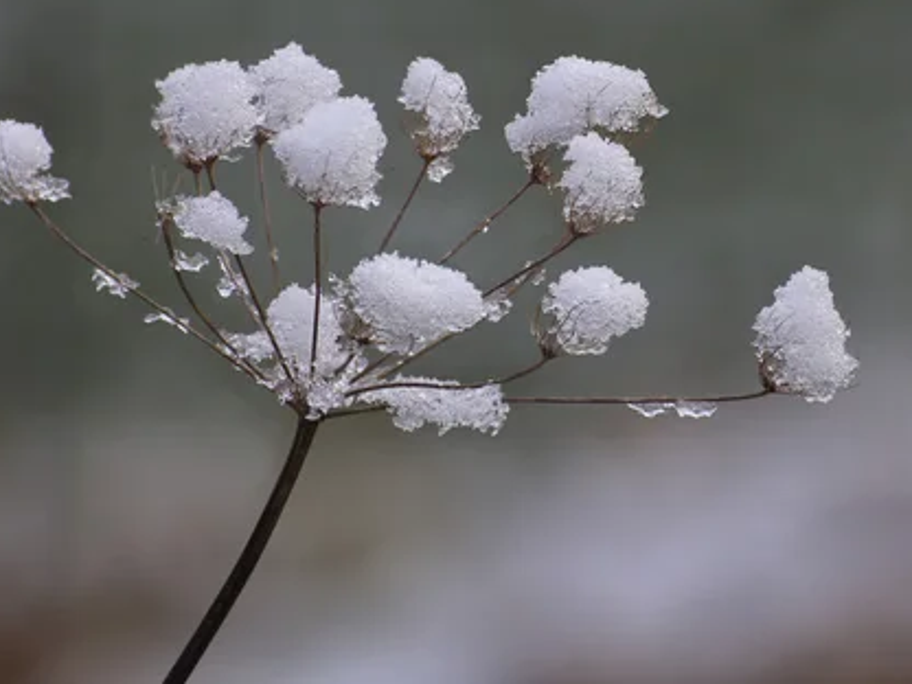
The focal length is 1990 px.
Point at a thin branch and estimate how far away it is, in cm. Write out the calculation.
Location: (121, 277)
Edge pixels: (27, 204), (235, 362)
Size in pixels = sqrt((235 - 27)^2 + (362 - 204)^2) = 261 px
True size: about 2.5 cm
Distance from the camera = focal length * true size / size in pixels = 1990 * 2.5 / 261 = 19.1 cm
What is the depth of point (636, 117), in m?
0.201
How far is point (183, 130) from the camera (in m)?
0.193
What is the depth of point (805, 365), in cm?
19.1
